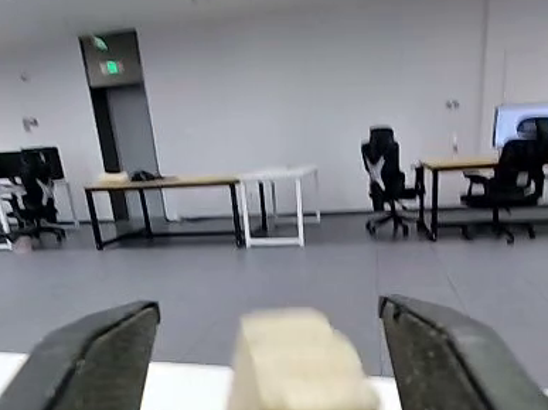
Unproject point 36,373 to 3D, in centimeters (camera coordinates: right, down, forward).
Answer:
(-3.6, 2.5, 6.3)

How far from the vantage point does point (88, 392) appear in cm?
6.6

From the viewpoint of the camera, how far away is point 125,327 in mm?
82

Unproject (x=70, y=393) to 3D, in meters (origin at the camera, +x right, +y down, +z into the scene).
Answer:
(-0.030, 0.028, 0.061)

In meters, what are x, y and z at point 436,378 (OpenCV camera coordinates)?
(0.027, 0.029, 0.068)

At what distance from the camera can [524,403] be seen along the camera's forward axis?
5.5 centimetres

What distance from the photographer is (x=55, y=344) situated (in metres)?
0.070

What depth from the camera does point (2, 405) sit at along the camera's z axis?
0.058 m

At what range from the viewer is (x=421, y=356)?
0.242ft

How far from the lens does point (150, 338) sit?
94 mm

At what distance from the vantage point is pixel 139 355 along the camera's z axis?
0.087 meters

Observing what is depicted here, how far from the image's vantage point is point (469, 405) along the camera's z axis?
0.192ft
